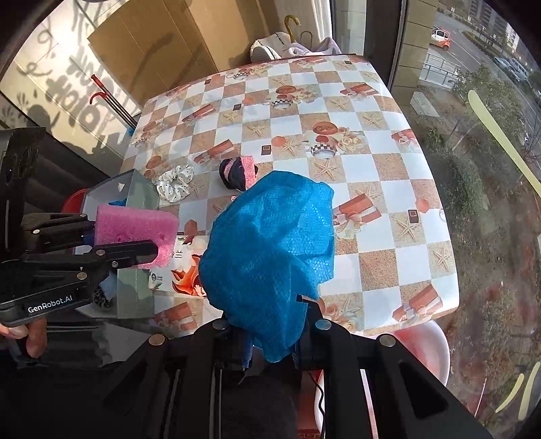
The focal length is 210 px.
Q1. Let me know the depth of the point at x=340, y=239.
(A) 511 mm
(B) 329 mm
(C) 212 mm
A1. B

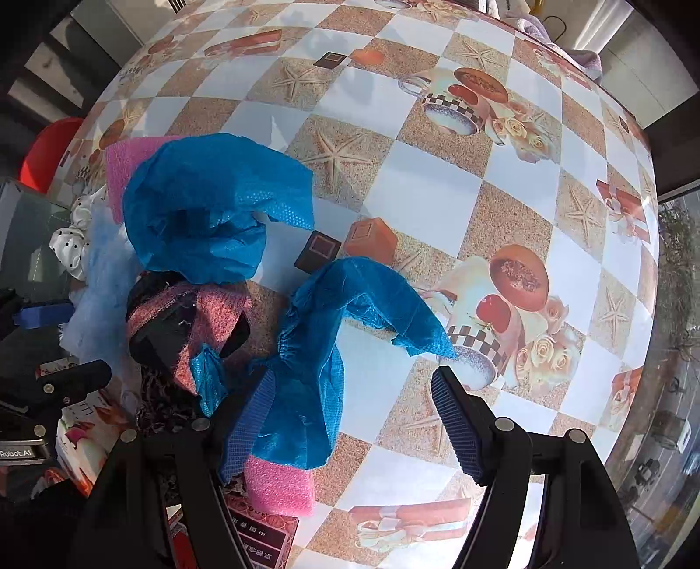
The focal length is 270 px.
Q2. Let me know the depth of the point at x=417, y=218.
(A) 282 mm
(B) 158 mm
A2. B

